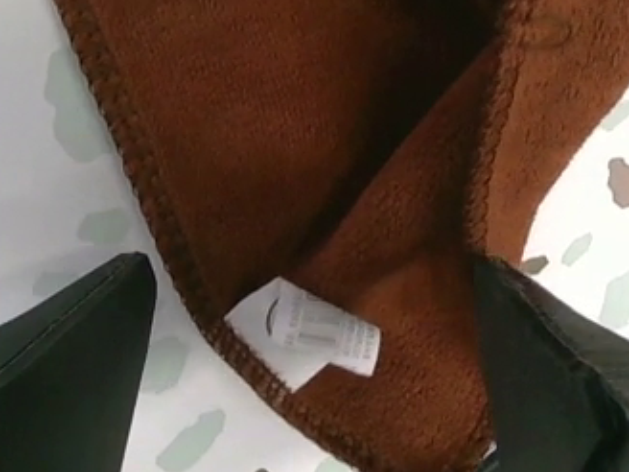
est. length of the tag:
0.03 m.
the tag physical width:
0.02 m.
camera-to-tag distance:
0.17 m.
